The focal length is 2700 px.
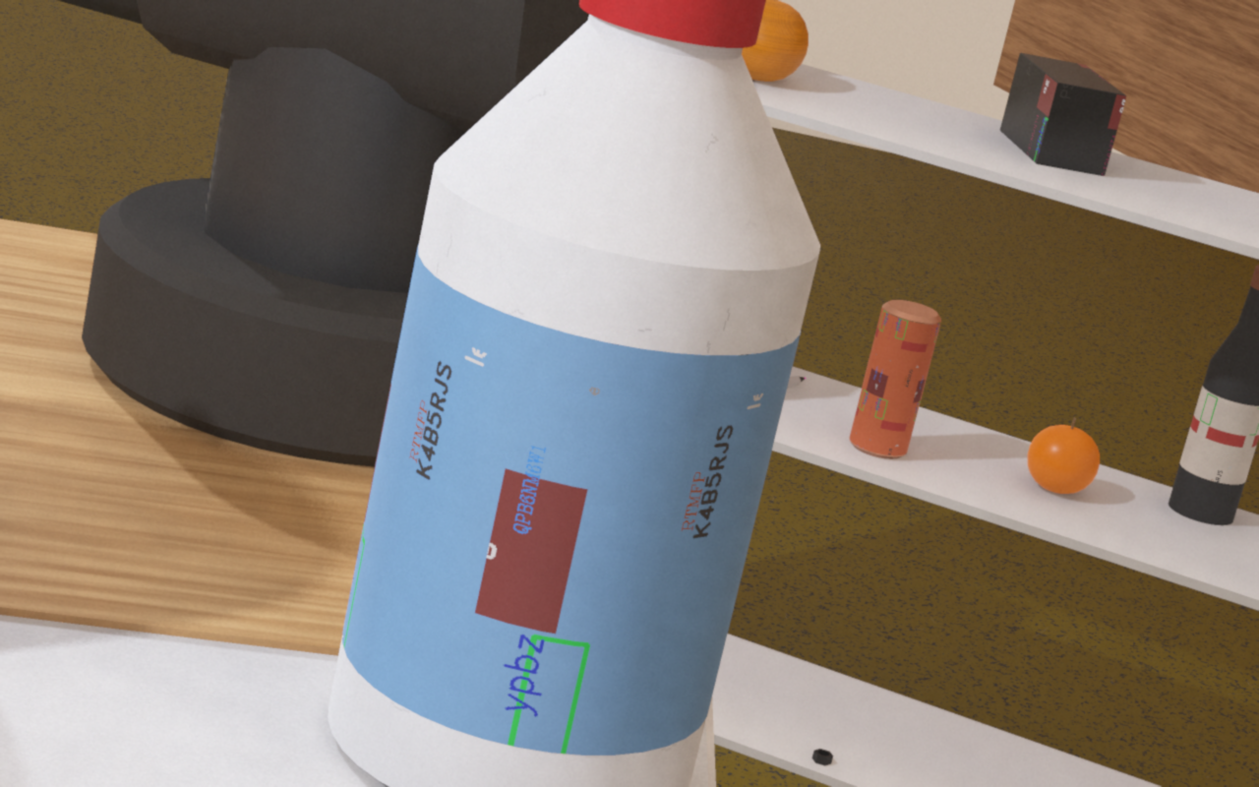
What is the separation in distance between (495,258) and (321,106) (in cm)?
17.6

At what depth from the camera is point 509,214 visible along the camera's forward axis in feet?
1.41

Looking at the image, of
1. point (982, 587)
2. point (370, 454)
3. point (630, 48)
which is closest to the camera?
point (630, 48)

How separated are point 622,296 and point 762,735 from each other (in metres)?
2.08

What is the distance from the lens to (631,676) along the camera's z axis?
1.481ft

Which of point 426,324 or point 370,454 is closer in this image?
point 426,324

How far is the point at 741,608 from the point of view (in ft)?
9.14

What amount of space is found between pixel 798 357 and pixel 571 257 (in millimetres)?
3277

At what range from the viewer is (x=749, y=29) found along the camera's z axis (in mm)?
439

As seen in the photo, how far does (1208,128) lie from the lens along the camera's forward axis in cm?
536.8

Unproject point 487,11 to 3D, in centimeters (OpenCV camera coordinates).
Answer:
(-3.0, -8.1, 57.1)

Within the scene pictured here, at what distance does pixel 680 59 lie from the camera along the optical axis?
17.15 inches

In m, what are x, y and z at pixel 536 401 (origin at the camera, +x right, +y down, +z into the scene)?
(-0.015, 0.001, 0.434)

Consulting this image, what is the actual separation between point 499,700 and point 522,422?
0.159 feet

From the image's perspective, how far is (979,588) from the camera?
2.99 meters

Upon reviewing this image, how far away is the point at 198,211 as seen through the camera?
0.64 m

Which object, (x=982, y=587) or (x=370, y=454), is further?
(x=982, y=587)

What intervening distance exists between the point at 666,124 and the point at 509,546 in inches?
2.88

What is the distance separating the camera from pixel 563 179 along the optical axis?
0.43m

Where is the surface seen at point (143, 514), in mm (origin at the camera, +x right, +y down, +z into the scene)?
(-99, 25, 551)

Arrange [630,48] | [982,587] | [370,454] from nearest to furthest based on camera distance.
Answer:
[630,48]
[370,454]
[982,587]

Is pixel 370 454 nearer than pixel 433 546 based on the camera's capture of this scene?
No

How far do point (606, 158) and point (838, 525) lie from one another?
267.4cm
